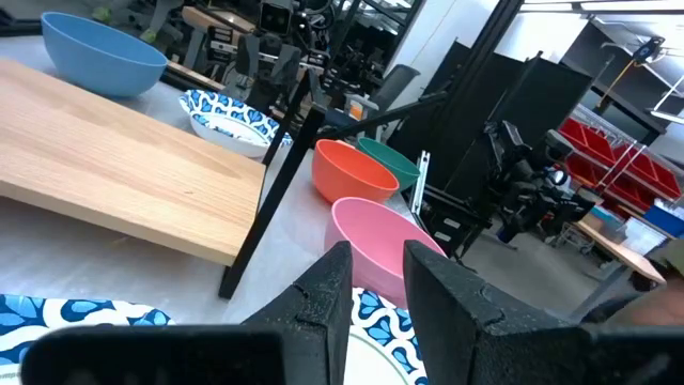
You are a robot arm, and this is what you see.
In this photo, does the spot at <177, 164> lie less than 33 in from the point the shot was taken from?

yes

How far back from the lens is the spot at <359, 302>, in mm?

308 mm

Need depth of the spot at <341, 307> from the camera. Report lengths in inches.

3.0 in

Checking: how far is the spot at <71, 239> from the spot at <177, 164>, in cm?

11.8 cm

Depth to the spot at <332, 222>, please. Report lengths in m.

0.349 m

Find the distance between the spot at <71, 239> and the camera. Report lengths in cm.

27.3 cm

